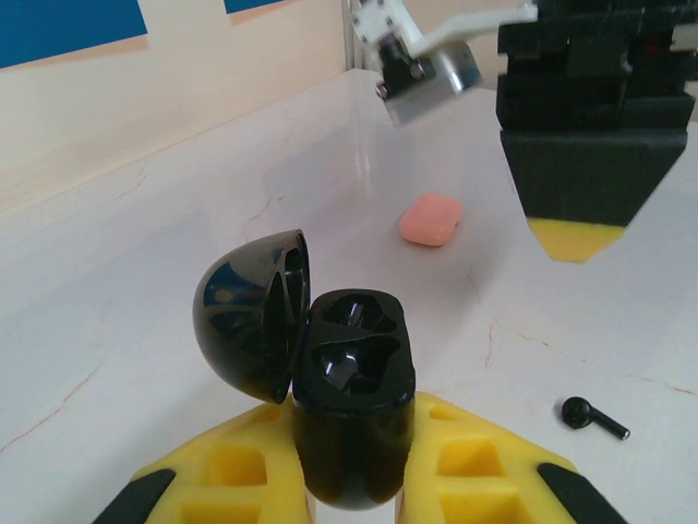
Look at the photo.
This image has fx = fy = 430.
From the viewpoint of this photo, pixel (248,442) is 6.9 cm away.
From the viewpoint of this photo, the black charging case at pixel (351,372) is 7.9 cm away.
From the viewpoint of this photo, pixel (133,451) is 23.7 cm away.
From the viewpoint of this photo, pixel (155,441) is 24.1 cm away.
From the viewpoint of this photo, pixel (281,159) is 51.4 cm away.
